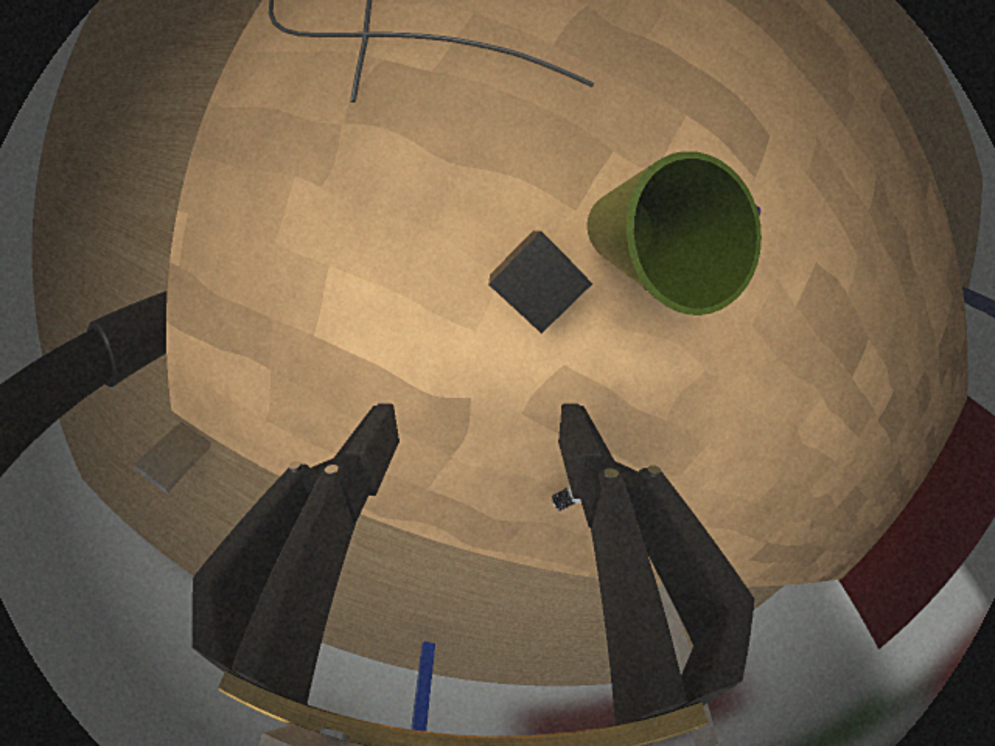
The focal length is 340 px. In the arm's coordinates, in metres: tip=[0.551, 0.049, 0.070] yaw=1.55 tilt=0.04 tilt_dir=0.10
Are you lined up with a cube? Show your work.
Cube: at (538, 280)
Where the gripper would land: (484, 352)
Error right in the picture ≈ 0.032 m
Error up in the picture ≈ 0.057 m
Picture right, in the arm's axes = (cos(yaw), sin(yaw)) = (cos(1.55), sin(1.55)) = (0.021, 1.000)
Picture up, in the arm's axes = (-sin(yaw), cos(yaw)) = (-1.000, 0.021)
Move = error right × picture right + error up × picture up = 0.032 × (0.021, 1.000) + 0.057 × (-1.000, 0.021) = (-0.056, 0.033) m
New position = tip + move = (0.551, 0.049) + (-0.056, 0.033) = (0.495, 0.082) m
Length of the move = √((-0.056)² + 0.033²) = 0.065 m
Lined up (within 0.02 m)? 0.065 ≥ 0.02, so no
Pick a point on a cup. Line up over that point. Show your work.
Cup: at (681, 232)
Where the gripper would land: (484, 352)
Error right in the picture ≈ 0.115 m
Error up in the picture ≈ 0.089 m
Picture right, in the arm's axes = (cos(yaw), sin(yaw)) = (cos(1.55), sin(1.55)) = (0.021, 1.000)
Picture up, in the arm's axes = (-sin(yaw), cos(yaw)) = (-1.000, 0.021)
Move = error right × picture right + error up × picture up = 0.115 × (0.021, 1.000) + 0.089 × (-1.000, 0.021) = (-0.087, 0.117) m
New position = tip + move = (0.551, 0.049) + (-0.087, 0.117) = (0.464, 0.166) m
Length of the move = √((-0.087)² + 0.117²) = 0.146 m
Lined up to begin with (within 0.02 m)? 0.146 ≥ 0.02, so no
